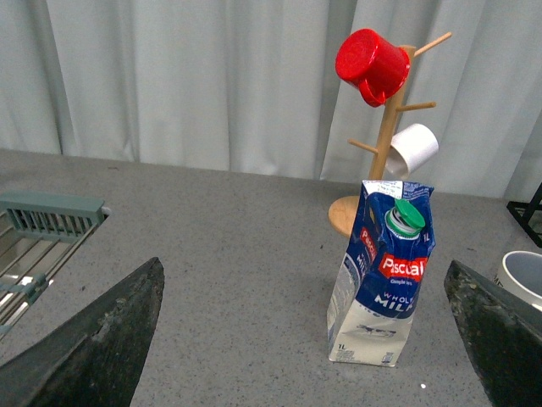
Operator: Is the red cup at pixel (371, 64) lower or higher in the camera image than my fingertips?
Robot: Higher.
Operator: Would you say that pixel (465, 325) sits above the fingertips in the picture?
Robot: No.
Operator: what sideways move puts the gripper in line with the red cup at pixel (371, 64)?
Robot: Right: 10.8 centimeters.
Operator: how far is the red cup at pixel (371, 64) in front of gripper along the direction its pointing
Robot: About 34.9 centimeters.
